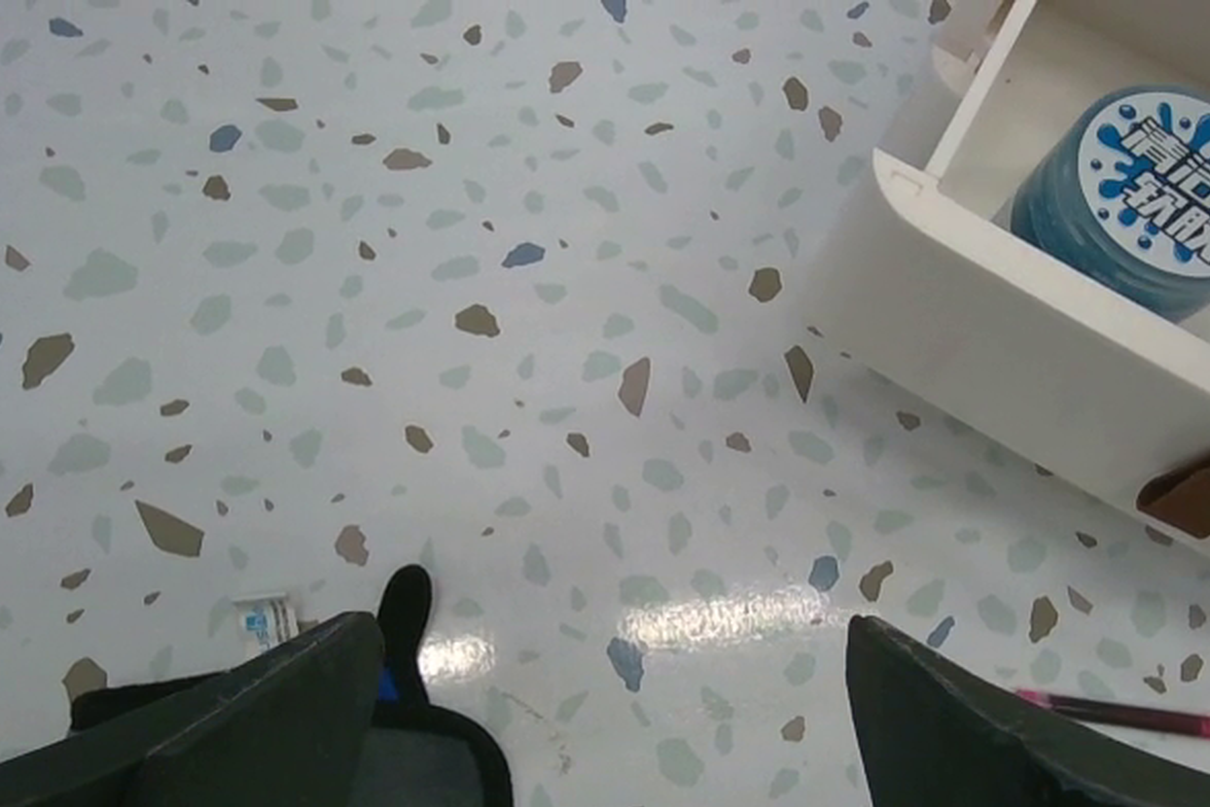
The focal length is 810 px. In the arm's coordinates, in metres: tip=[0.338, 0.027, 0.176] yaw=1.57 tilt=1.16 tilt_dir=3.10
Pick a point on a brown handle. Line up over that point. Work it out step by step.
Brown handle: pixel (1198, 499)
Where the gripper would land: (591, 699)
Gap right in the picture ~ 0.170 m
Gap up in the picture ~ 0.048 m
Picture right, in the arm's axes = (cos(yaw), sin(yaw)) = (cos(1.57), sin(1.57)) = (0.001, 1.000)
Picture up, in the arm's axes = (-sin(yaw), cos(yaw)) = (-1.000, 0.001)
Move = gap right * picture right + gap up * picture up = 0.170 * (0.001, 1.000) + 0.048 * (-1.000, 0.001) = (-0.048, 0.170) m
Goal = tip + move = (0.338, 0.027) + (-0.048, 0.170) = (0.290, 0.197) m
Distance to move = sqrt((-0.048)**2 + 0.170**2) = 0.177 m
Lined up to begin with (within 0.02 m)? 0.177 >= 0.02, so no
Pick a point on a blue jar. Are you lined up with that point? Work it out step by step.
Blue jar: pixel (1157, 196)
Where the gripper would land: (591, 699)
Gap right in the picture ~ 0.147 m
Gap up in the picture ~ 0.122 m
Picture right, in the arm's axes = (cos(yaw), sin(yaw)) = (cos(1.57), sin(1.57)) = (0.001, 1.000)
Picture up, in the arm's axes = (-sin(yaw), cos(yaw)) = (-1.000, 0.001)
Move = gap right * picture right + gap up * picture up = 0.147 * (0.001, 1.000) + 0.122 * (-1.000, 0.001) = (-0.122, 0.147) m
Goal = tip + move = (0.338, 0.027) + (-0.122, 0.147) = (0.216, 0.174) m
Distance to move = sqrt((-0.122)**2 + 0.147**2) = 0.191 m
Lined up (within 0.02 m)? 0.191 >= 0.02, so no
